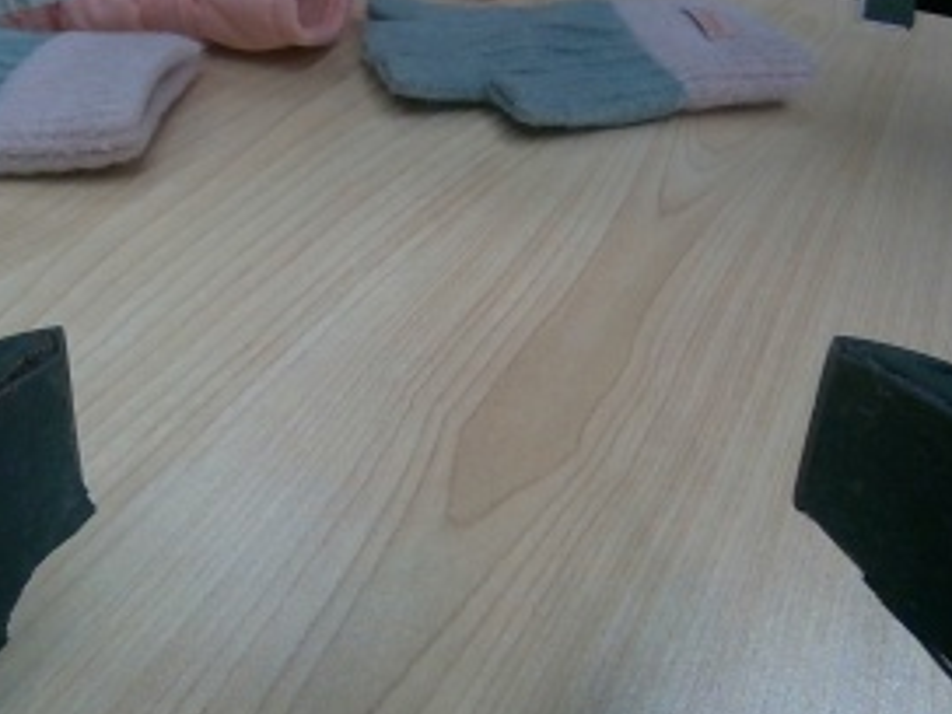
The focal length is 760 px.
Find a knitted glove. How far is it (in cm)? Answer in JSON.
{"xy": [582, 64], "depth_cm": 26.9}
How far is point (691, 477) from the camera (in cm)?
15.4
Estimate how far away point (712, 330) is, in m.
0.187
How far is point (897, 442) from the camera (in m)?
0.075
